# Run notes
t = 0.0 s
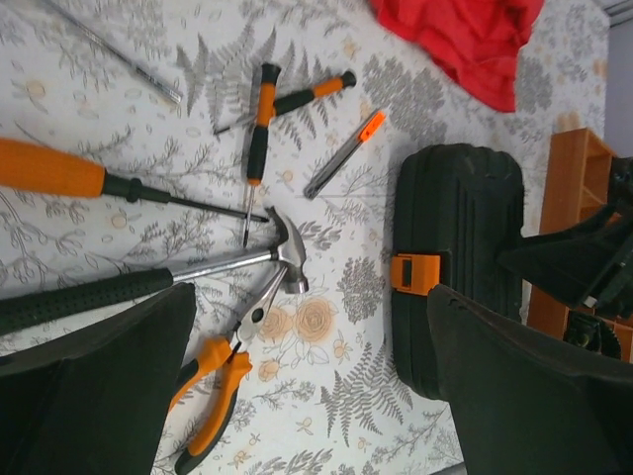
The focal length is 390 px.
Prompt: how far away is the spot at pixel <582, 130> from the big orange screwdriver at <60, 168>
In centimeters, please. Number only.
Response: 62.5

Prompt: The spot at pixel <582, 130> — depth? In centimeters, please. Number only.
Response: 54.0

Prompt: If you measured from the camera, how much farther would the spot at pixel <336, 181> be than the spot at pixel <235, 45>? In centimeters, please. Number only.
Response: 5.5

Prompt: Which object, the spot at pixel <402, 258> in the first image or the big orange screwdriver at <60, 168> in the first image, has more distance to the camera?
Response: spot at pixel <402, 258> in the first image

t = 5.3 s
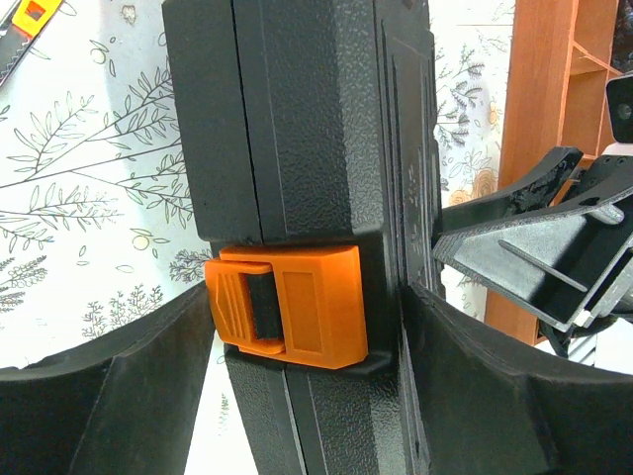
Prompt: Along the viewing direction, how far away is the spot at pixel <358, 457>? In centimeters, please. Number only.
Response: 12.7

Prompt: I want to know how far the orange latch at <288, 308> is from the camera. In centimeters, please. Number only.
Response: 11.5

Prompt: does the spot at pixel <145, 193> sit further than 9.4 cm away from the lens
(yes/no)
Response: yes

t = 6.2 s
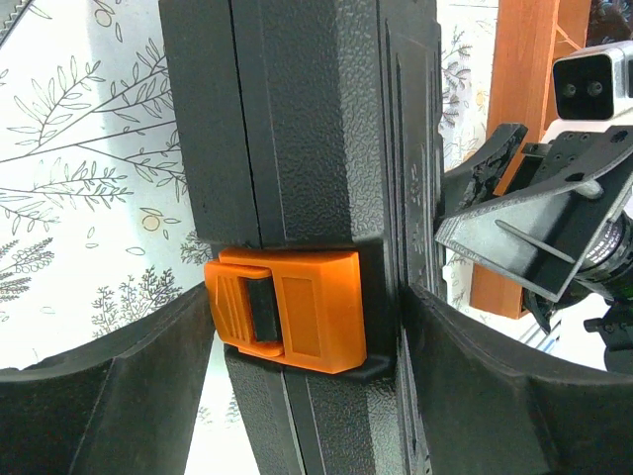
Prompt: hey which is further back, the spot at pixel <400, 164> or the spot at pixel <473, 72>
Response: spot at pixel <473, 72>

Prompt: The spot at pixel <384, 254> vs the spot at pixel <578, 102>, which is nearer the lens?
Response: spot at pixel <384, 254>

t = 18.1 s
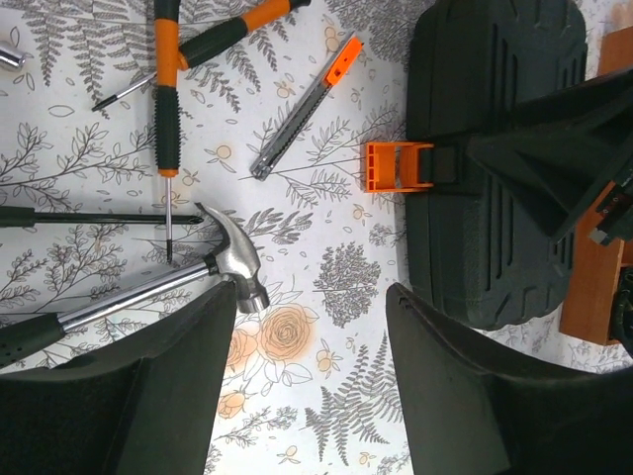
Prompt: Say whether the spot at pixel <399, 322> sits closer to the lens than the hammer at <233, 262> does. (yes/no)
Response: yes

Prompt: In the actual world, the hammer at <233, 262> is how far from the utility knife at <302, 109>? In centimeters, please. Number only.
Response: 11.0

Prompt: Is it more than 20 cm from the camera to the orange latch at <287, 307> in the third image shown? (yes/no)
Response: no

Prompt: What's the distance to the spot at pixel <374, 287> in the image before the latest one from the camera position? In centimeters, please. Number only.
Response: 11.5

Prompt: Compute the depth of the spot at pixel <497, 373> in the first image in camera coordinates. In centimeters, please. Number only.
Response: 9.2

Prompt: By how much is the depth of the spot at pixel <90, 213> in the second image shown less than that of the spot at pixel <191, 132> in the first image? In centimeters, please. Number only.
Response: 10.9

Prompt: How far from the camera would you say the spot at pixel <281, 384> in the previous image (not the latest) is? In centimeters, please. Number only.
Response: 13.3

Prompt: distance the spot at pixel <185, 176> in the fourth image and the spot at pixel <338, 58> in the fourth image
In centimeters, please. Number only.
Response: 12.9

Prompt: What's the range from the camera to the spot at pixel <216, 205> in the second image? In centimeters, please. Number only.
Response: 12.6

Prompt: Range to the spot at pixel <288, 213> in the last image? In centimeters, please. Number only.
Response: 25.6

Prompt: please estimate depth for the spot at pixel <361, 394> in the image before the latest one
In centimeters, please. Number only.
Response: 11.9

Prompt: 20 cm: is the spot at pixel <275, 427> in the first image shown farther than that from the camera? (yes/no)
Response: yes

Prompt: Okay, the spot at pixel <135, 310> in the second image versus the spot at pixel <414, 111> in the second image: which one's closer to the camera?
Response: spot at pixel <414, 111> in the second image

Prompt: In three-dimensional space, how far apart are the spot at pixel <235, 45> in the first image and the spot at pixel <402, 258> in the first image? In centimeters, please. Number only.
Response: 23.1

